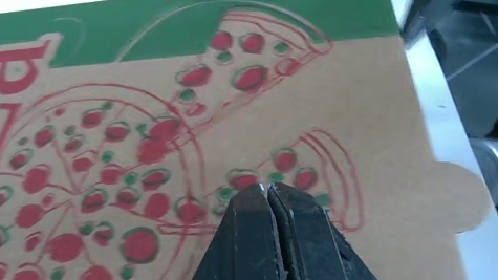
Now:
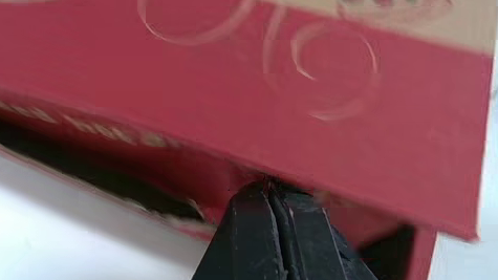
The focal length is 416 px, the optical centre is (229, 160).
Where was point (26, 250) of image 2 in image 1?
out of view
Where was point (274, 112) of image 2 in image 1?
out of view
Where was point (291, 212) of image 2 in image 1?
on the gripper
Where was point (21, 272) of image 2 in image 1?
out of view
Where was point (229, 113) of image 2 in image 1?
out of view
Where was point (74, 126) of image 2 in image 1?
out of view
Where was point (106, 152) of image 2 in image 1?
out of view
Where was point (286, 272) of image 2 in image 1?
on the gripper
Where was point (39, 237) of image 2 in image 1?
out of view
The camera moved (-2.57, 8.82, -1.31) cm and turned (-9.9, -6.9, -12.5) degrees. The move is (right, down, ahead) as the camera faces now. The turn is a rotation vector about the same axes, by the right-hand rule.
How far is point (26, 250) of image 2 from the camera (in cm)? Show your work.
In image 1: out of view, so can't triangulate
Depth by eye ≈ 14.7 cm
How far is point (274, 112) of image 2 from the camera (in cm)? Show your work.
In image 1: out of view, so can't triangulate
Depth by eye ≈ 9.7 cm
